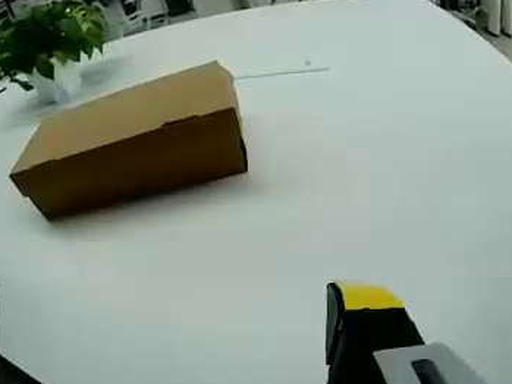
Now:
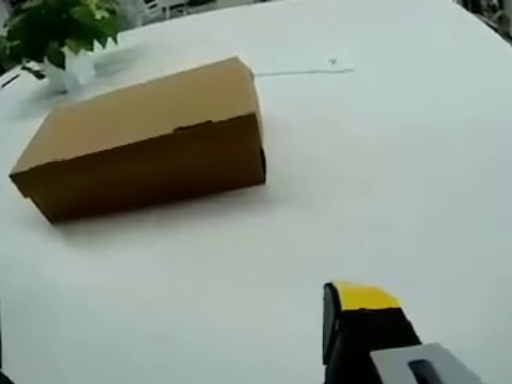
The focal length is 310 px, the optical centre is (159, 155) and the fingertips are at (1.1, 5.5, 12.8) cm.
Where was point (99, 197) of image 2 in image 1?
[93, 192]
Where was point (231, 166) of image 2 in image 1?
[213, 157]
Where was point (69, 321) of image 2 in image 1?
[70, 309]
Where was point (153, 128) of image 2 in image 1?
[142, 125]
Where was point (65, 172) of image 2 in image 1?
[61, 170]
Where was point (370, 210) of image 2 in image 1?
[345, 194]
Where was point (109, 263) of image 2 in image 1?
[105, 252]
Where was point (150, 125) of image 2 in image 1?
[139, 123]
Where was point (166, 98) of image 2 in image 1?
[153, 99]
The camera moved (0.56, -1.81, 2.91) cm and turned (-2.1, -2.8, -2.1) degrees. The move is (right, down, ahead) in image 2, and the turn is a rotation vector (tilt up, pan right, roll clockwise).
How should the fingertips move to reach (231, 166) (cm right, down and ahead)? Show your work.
In image 1: (213, 157)
Lens distortion: small
Without the rotation = (213, 157) rotated by (2.1, 2.8, 2.1) degrees = (229, 148)
Disparity in y = 148 − 166 = -18 px
Pixels from centre = 148 − 155 = -7 px
Depth = (focal length × move down − pixels from centre × move ahead) / disparity = (310 × (-1.81) − (-7) × 2.91) / (-18) = (-561.1 − (-20.37)) / (-18) = -540.73 / (-18) = 30.0 cm
Right of the camera = (x − centre x) × depth / focal length = (231 − 159) × 30.0 / 310 = 7.0 cm
Down from the camera = (y − centre y) × depth / focal length = (166 − 155) × 30.0 / 310 = 1.1 cm
Offset = (right, down, depth) − fingertips = (7.0, 1.1, 30.0) − (1.1, 5.5, 12.8) = (5.9, -4.4, 17.2) cm
Between the fingers? no
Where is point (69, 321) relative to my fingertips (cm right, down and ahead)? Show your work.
In image 1: (70, 309)
Lens distortion: too large to triangulate
Depth ≈ 26.2 cm
Right of the camera ≈ -8.8 cm
Down from the camera ≈ 16.3 cm
Offset = (right, down, depth) − fingertips = (-8.8, 16.3, 26.2) − (1.1, 5.5, 12.8) = (-9.9, 10.8, 13.4) cm
Between the fingers? no
